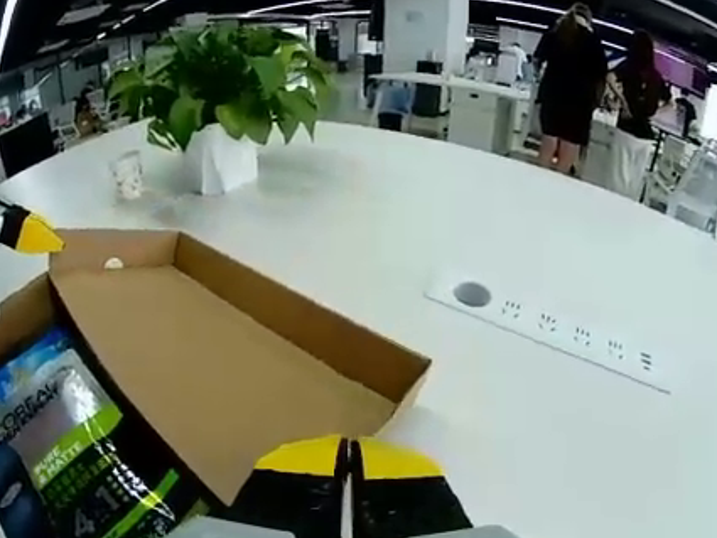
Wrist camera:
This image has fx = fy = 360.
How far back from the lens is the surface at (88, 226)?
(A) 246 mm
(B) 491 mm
B

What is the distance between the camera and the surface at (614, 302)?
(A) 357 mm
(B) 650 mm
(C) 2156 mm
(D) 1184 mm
A

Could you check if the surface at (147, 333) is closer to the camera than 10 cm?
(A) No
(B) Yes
A

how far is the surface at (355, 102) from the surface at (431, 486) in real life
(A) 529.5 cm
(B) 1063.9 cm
A

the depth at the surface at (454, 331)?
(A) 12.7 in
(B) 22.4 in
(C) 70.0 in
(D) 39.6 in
A

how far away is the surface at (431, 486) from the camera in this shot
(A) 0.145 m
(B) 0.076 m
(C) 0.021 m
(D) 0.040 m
B

